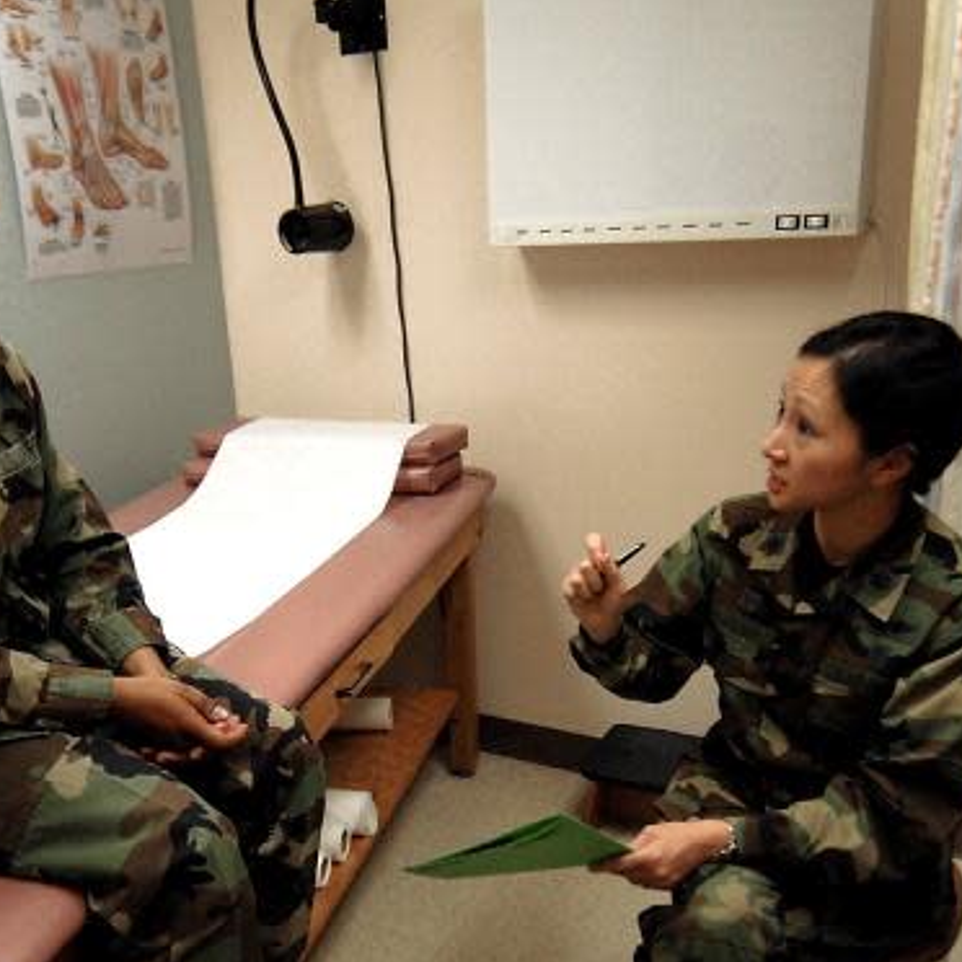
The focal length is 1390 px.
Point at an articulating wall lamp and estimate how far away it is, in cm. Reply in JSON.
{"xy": [350, 37], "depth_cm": 228.4}
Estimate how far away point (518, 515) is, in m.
2.505
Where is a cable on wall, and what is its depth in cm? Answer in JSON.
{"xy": [394, 241], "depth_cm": 242.2}
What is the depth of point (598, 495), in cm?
240.9
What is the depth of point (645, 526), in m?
2.382
